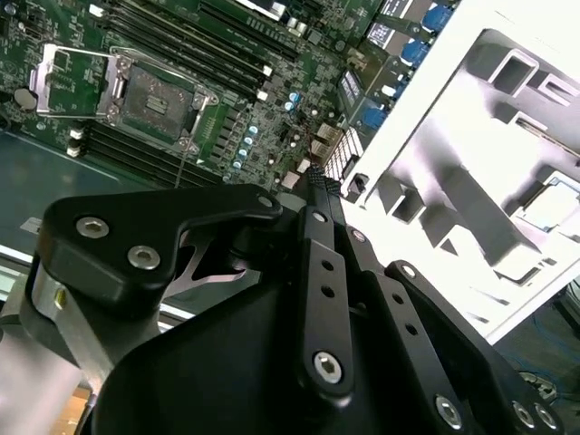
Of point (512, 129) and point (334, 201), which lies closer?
point (334, 201)

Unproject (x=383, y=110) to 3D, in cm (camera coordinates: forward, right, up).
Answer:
(21.6, 5.7, 6.4)

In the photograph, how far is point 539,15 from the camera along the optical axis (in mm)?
304

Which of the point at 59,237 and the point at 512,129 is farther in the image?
the point at 512,129

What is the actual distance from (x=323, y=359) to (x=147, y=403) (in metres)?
0.03

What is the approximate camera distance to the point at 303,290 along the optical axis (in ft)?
0.26

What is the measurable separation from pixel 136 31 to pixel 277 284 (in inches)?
12.00

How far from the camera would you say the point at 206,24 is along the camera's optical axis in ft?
0.99

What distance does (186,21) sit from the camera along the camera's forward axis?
0.30 meters

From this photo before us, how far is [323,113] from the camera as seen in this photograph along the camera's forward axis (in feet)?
1.10

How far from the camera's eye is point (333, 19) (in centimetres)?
29.6

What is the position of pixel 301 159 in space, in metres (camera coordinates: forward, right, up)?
(0.339, 0.012, 0.052)

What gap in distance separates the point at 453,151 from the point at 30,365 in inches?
19.88

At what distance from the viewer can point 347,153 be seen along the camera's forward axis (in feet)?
0.88

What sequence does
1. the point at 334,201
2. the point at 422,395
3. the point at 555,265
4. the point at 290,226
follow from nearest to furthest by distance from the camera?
the point at 422,395
the point at 290,226
the point at 334,201
the point at 555,265

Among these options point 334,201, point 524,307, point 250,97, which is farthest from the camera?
point 524,307

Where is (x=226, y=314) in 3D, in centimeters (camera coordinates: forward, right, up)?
(7.4, -1.3, -2.0)

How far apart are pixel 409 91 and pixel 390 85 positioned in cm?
4.1

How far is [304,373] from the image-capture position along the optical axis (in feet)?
0.20

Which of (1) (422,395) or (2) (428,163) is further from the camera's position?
(2) (428,163)

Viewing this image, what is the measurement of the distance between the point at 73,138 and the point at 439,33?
330 mm

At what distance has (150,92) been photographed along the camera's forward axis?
0.33m

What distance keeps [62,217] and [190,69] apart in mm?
284
